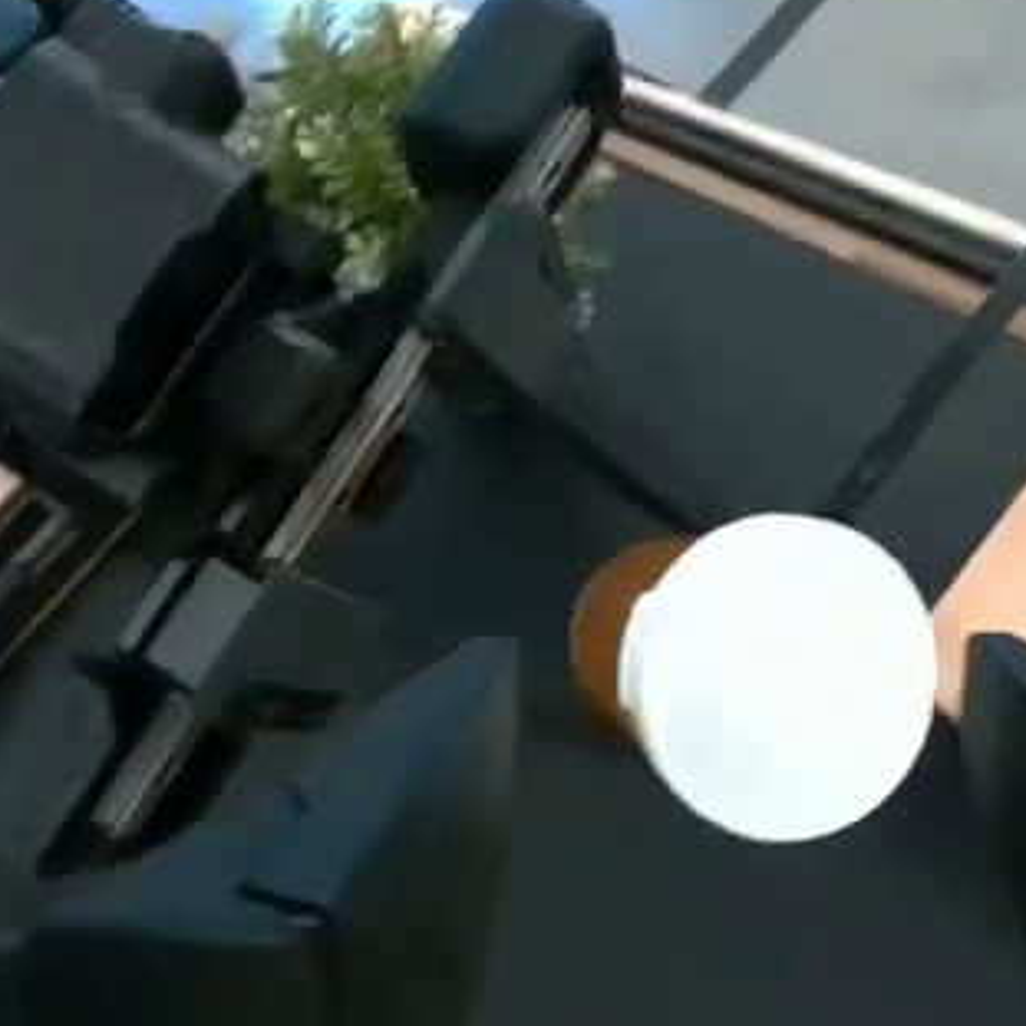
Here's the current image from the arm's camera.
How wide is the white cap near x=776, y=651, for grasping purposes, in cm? approximately 4.2 centimeters
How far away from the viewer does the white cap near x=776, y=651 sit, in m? approximately 0.142 meters
